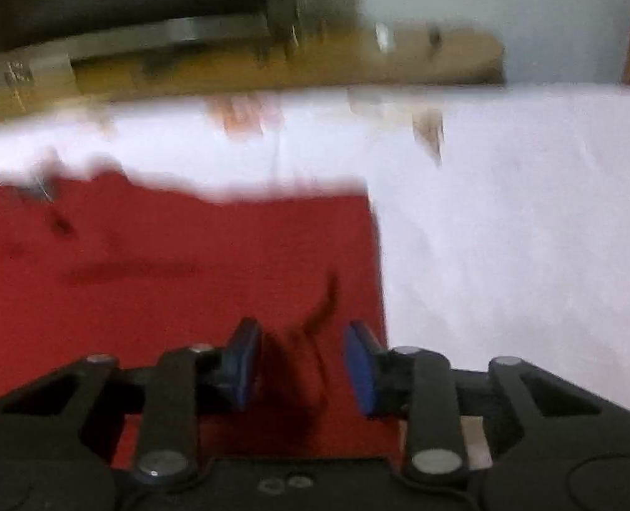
Q: which is nearer, the spot at pixel (x=326, y=261) or the spot at pixel (x=258, y=57)
A: The spot at pixel (x=326, y=261)
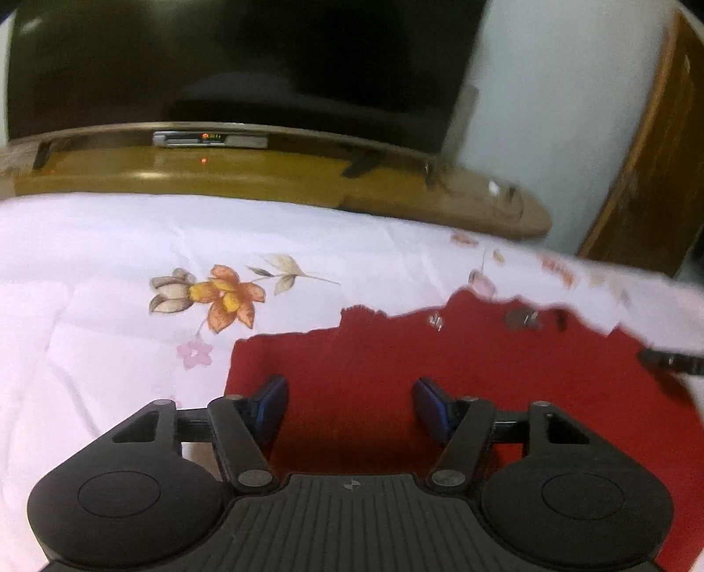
Q: which is nearer, the spot at pixel (x=325, y=155) or the spot at pixel (x=195, y=367)
A: The spot at pixel (x=195, y=367)
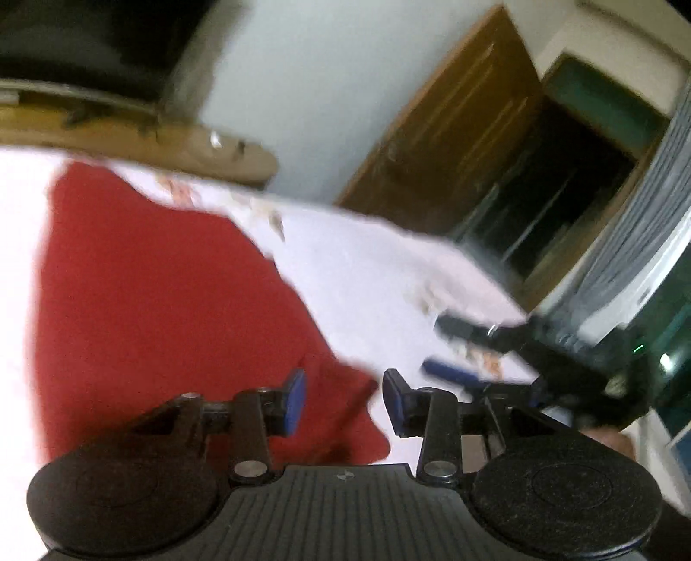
Q: which is nearer, the spot at pixel (x=363, y=326) or the spot at pixel (x=381, y=100)
A: The spot at pixel (x=363, y=326)
